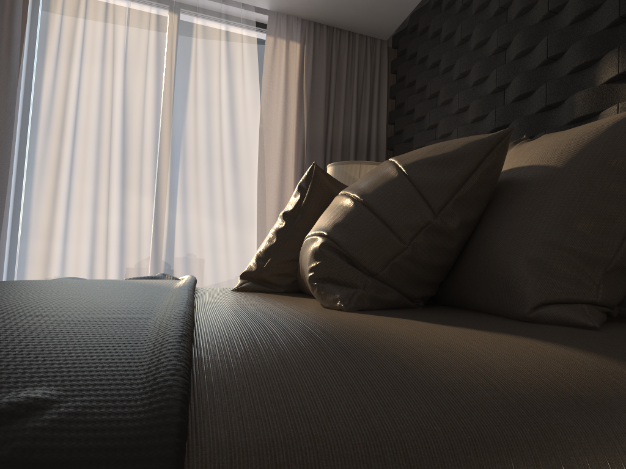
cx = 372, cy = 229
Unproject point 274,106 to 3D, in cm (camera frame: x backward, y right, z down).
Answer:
(-383, -69, -87)

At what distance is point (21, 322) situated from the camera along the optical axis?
0.62 meters

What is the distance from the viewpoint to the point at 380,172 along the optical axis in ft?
4.10

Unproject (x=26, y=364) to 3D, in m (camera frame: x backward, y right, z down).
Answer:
(-0.49, -0.31, 0.12)

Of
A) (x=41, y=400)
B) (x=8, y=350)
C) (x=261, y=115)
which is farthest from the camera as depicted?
(x=261, y=115)

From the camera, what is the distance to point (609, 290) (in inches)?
39.8

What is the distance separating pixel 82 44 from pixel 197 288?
249 centimetres

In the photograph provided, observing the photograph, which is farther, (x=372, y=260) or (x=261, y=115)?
(x=261, y=115)

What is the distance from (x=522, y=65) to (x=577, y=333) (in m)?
1.85

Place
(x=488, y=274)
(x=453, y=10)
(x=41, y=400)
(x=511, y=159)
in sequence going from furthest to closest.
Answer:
(x=453, y=10), (x=511, y=159), (x=488, y=274), (x=41, y=400)

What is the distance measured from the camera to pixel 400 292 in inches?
46.0

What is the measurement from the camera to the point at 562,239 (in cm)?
101

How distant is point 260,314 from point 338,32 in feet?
11.8

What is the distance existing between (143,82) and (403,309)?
297cm

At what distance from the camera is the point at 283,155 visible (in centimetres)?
385

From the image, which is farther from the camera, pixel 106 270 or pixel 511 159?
pixel 106 270

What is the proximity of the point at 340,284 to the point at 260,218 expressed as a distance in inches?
109

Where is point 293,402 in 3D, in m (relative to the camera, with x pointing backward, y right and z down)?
(-0.52, -0.08, 0.17)

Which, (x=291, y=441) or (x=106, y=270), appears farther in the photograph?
(x=106, y=270)

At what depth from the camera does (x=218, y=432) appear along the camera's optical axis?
1.52ft

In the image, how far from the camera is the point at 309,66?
394 cm

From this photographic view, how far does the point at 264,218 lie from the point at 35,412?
3408mm

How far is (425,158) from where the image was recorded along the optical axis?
1.18 meters
